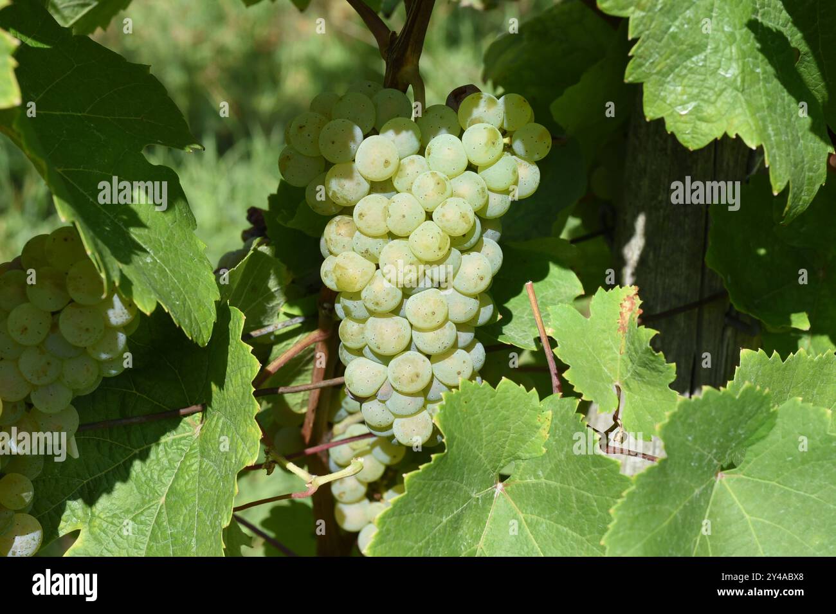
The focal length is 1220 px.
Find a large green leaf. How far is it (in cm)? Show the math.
Pixel: (513, 505)
Opposite edges: (378, 519), (611, 460)
Apparent size = sqrt((611 - 378)**2 + (519 - 460)**2) = 240 px
Physical size ~ 8.7 cm
Distance from the camera = focal length * physical size / apparent size = 1220 * 8.7 / 240 = 44.2 cm
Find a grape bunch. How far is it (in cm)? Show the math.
Pixel: (411, 234)
Opposite edges: (401, 443), (417, 107)
Apparent size = sqrt((417 - 401)**2 + (443 - 107)**2) = 336 px
Physical size ~ 12.5 cm
Distance from the camera = focal length * physical size / apparent size = 1220 * 12.5 / 336 = 45.4 cm
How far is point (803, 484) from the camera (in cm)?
42.5
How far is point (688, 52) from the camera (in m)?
0.430
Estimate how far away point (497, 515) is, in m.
0.447
